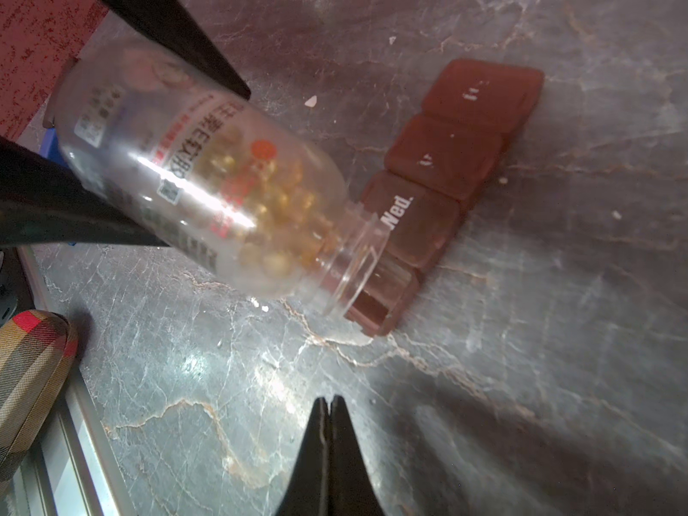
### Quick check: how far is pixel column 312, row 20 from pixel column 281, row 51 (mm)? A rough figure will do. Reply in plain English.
I get 31 millimeters.

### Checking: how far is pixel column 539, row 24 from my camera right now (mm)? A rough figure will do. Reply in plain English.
It's 145 millimeters away.

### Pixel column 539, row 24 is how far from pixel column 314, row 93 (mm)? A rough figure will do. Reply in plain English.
Around 123 millimeters, point to point.

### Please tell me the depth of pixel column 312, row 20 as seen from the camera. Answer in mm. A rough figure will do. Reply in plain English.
Depth: 216 millimeters.

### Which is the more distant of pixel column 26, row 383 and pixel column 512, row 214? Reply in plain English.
I think pixel column 26, row 383.

